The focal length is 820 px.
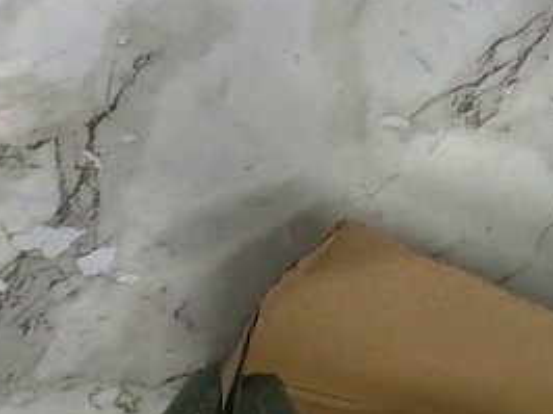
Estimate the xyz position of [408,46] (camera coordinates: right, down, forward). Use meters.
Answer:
(0.025, -0.030, 0.158)

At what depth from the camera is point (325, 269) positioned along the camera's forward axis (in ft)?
0.563

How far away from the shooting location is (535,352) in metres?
0.184

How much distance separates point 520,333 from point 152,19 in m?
0.103

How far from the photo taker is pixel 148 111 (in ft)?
0.508

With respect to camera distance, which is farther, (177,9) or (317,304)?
(317,304)

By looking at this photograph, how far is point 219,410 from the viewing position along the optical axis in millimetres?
117

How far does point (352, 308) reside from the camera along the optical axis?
6.84 inches

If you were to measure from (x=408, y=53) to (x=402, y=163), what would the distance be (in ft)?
0.078

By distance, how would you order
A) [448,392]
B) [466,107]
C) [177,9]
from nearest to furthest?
[177,9]
[466,107]
[448,392]

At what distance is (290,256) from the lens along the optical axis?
0.178 metres

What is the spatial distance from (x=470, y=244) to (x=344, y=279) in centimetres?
3.4

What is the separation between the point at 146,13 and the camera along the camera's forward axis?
5.74 inches

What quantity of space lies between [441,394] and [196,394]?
0.280 ft

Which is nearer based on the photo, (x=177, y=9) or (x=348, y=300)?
(x=177, y=9)

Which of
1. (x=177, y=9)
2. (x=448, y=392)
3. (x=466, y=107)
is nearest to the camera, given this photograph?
(x=177, y=9)

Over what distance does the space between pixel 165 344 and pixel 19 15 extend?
0.078 metres

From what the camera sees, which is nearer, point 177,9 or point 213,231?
point 177,9

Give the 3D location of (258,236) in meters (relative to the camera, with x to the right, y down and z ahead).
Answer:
(-0.004, 0.006, 0.174)

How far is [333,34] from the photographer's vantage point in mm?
154

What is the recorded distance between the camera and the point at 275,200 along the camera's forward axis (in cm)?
17.0

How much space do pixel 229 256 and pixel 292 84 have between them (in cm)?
4.0

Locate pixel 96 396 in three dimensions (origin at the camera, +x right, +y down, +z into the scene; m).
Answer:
(-0.042, 0.044, 0.187)
